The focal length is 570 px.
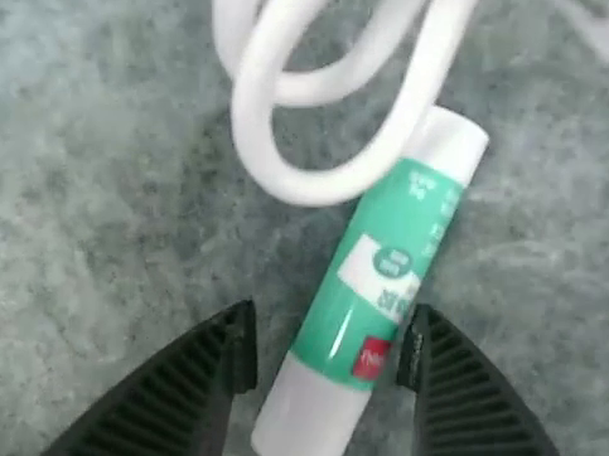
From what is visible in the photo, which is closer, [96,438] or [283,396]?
[96,438]

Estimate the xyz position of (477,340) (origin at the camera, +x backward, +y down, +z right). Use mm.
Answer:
(-132, 26, 40)

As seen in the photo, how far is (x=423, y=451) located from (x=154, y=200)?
0.083 m

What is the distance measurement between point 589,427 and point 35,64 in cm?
15.5

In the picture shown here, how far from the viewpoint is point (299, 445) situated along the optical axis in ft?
0.390

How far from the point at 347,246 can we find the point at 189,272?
0.039 meters

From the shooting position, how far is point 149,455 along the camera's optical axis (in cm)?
8.8

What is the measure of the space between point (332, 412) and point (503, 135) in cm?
7.3

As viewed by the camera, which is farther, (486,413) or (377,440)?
(377,440)

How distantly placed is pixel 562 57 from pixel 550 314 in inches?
2.33

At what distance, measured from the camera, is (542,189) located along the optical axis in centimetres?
13.1

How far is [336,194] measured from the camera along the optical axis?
0.104 metres

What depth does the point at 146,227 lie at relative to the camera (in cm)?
13.6

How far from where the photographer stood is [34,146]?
0.137m

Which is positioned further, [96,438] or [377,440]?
[377,440]

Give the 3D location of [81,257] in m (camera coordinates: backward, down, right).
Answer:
(-0.137, 0.007, -0.054)

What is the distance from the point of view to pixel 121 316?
0.136 m

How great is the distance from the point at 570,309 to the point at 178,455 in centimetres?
9.3

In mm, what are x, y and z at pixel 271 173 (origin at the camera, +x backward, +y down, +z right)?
(-97, -9, -6)

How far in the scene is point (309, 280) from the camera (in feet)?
0.443

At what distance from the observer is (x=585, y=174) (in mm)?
131
